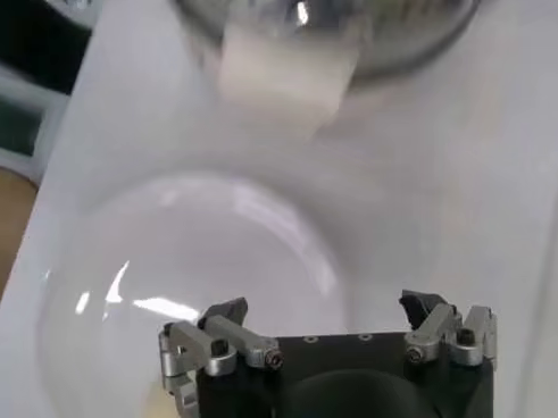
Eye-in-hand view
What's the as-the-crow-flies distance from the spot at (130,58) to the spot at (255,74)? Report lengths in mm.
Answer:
It's about 252 mm.
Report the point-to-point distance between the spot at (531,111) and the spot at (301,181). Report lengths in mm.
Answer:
Straight line: 326 mm.
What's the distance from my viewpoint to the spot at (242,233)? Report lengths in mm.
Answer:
The camera is 421 mm from the spot at (242,233).
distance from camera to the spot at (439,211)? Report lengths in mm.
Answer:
Depth: 458 mm.
